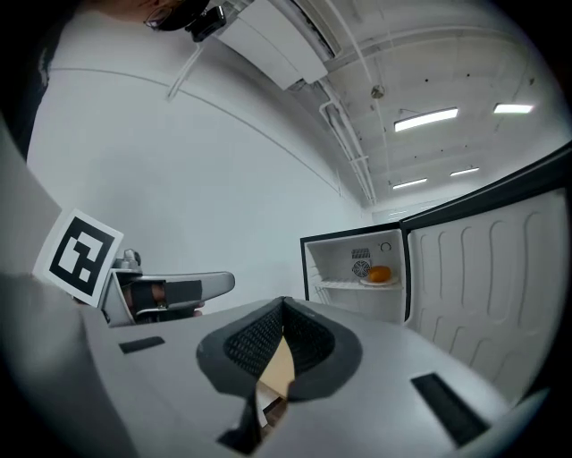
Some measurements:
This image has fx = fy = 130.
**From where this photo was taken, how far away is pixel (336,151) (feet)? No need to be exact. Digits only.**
9

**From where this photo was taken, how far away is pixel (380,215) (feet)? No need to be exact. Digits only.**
13

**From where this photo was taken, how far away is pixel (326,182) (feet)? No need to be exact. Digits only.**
6

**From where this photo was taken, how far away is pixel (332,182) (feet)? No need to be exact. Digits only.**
7

